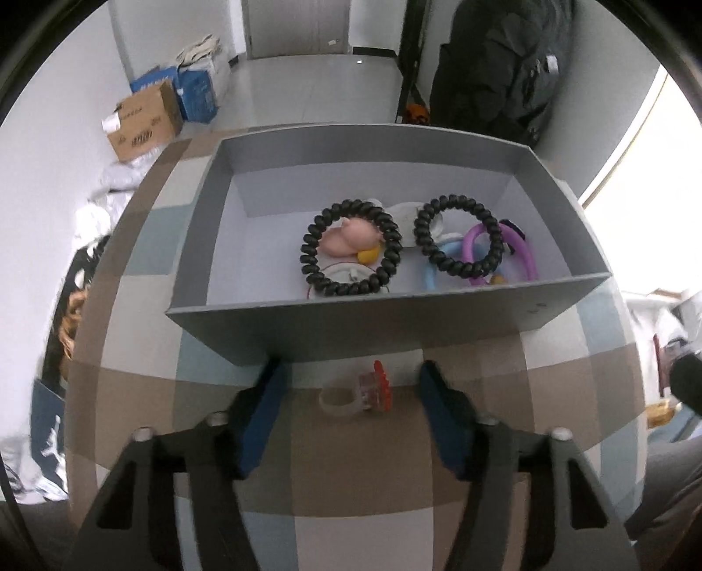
- Depth of the surface at x=304, y=272 from the viewer in cm? Answer in JSON.
- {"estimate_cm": 13.4}
- I'm trying to tell which is farther from the camera, the surface at x=449, y=109 or the surface at x=237, y=321. Answer in JSON.
- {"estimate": "surface at x=449, y=109"}
- How far away from the viewer does the surface at x=209, y=363 sit in cm? Answer in JSON.
- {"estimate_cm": 12.0}
- How far from the surface at x=449, y=109 is the surface at x=159, y=271 in cm? Answer in JSON.
- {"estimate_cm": 50.4}
- please estimate depth for the surface at x=298, y=88
In cm, please. Answer in JSON.
- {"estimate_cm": 113.4}
- Is the distance from the camera to the surface at x=159, y=271 smaller than the distance from the camera to the surface at x=364, y=386? Answer in JSON.
- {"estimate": false}
